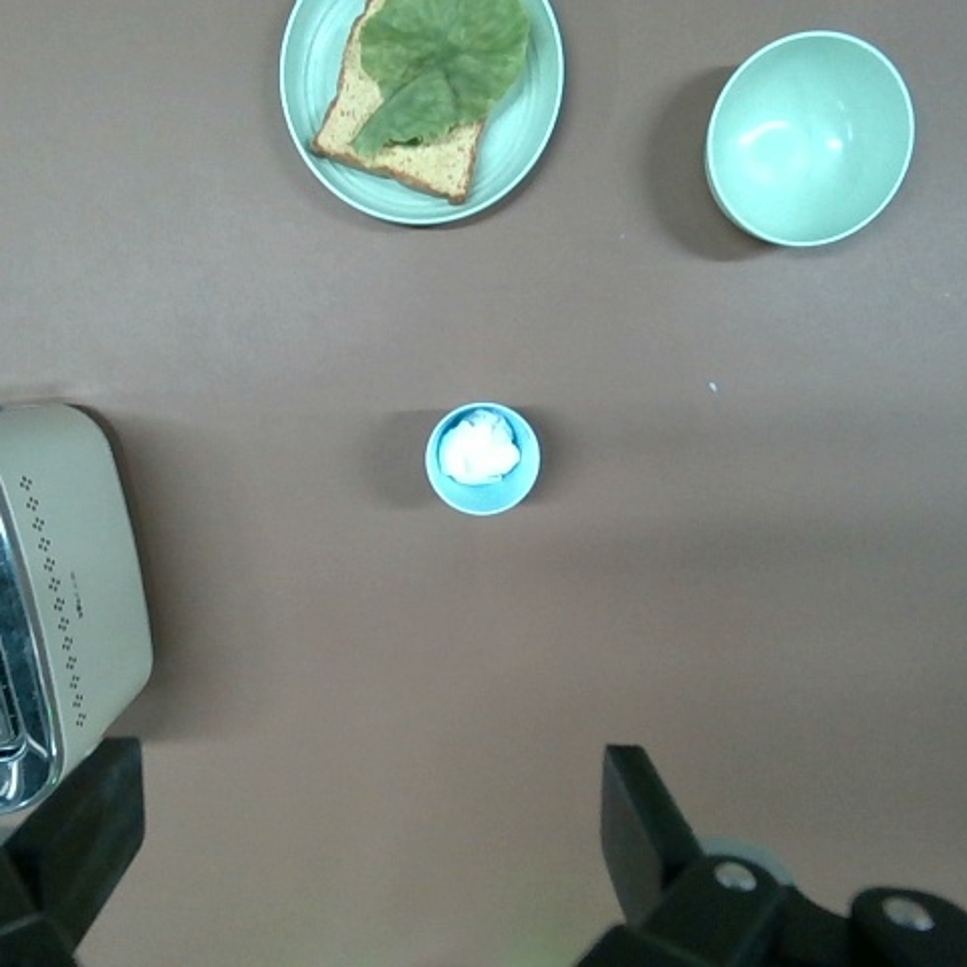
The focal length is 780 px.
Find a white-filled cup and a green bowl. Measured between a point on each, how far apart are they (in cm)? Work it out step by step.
White-filled cup: at (482, 460), depth: about 56.9 cm
Green bowl: at (808, 137), depth: about 55.5 cm
Offset across the image: about 32.8 cm
Depth offset = 56.9 - 55.5 = 1.4 cm
Straight-line distance = sqrt(offset across the image^2 + depth offset^2) = sqrt(32.8^2 + 1.4^2) = 32.8 cm
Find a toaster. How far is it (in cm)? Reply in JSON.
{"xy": [75, 585], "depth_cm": 51.3}
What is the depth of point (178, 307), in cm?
59.8
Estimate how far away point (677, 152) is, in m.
0.566
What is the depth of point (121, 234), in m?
0.589
